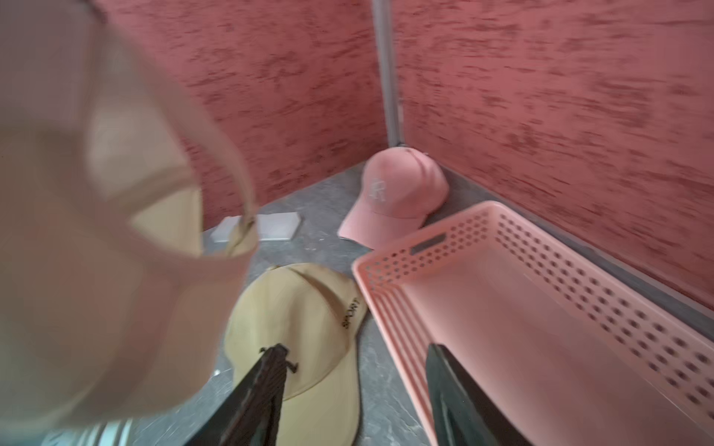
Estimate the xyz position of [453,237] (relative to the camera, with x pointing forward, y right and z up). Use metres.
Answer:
(0.411, 0.166, -0.030)

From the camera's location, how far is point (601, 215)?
15.49 inches

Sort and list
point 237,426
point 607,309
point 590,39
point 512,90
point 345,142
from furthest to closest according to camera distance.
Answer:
1. point 345,142
2. point 512,90
3. point 590,39
4. point 607,309
5. point 237,426

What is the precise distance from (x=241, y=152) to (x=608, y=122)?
0.753 meters

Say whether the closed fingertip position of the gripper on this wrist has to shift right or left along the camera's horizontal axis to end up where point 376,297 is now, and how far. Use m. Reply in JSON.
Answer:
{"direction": "right", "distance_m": 0.038}

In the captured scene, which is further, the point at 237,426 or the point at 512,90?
the point at 512,90

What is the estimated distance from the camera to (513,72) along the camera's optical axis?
42.9 cm

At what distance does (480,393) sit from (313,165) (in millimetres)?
777

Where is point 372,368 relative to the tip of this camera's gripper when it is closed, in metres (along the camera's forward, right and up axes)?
(0.241, 0.026, -0.139)

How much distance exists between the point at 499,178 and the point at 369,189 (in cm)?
29.0

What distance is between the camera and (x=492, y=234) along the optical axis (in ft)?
1.390

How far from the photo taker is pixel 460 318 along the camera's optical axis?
1.174ft

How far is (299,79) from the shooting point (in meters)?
0.674

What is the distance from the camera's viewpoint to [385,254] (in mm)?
378

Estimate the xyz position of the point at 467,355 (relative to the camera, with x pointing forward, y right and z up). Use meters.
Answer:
(0.321, 0.147, -0.165)

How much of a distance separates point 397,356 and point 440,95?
1.860 ft

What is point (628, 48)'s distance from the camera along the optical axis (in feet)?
0.970

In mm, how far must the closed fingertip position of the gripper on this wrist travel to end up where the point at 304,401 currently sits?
265

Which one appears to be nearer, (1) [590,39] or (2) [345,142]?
(1) [590,39]

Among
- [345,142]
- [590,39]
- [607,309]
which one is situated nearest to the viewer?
[607,309]

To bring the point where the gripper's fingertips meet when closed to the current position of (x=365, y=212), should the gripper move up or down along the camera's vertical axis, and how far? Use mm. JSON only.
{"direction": "up", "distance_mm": 62}

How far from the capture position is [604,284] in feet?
0.910

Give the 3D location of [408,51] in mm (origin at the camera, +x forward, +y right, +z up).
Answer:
(657, 148, 409)

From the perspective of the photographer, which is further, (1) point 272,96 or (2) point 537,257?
(1) point 272,96

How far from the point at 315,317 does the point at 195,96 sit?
0.582 m

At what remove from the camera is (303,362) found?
311 millimetres

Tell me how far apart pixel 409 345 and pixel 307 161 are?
0.595 m
